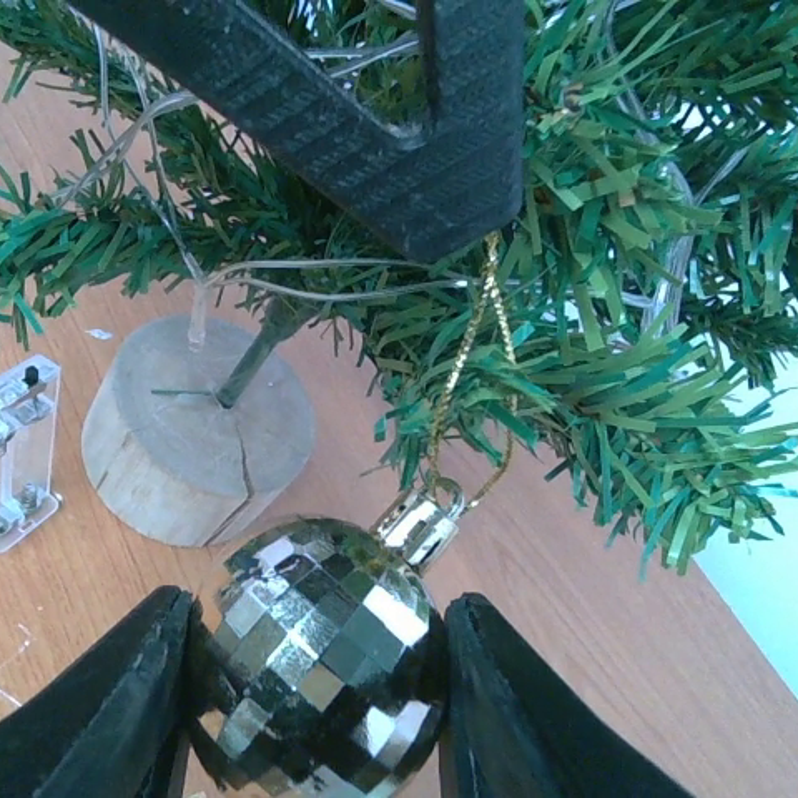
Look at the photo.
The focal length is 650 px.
Query: How far forward along the tool axis does the tree seen at 677,228 sit relative to the gripper's fingertips?
Result: 2.7 cm forward.
Query: How far is the ball seen at 316,664 from where the fingertips are?
Result: 1.8 cm in a straight line.
Query: Are you pointing at the tree seen at 677,228 closely enough that the miss is under 4 cm?
Result: No.
